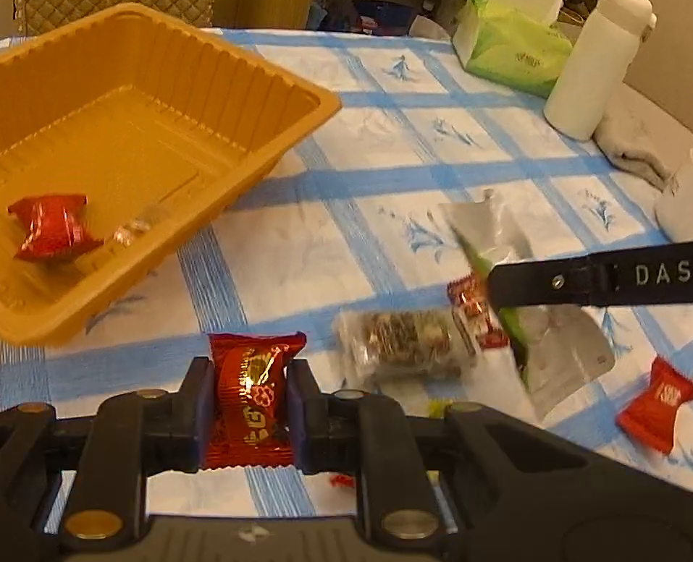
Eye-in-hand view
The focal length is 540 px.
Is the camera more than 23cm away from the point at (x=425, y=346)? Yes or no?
Yes.
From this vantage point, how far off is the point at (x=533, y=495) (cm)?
6.9cm.
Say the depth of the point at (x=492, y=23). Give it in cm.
57.1cm.
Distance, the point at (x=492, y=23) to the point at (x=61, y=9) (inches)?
33.5in.
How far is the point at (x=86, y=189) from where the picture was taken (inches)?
12.9in.
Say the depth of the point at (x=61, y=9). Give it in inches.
34.8in.
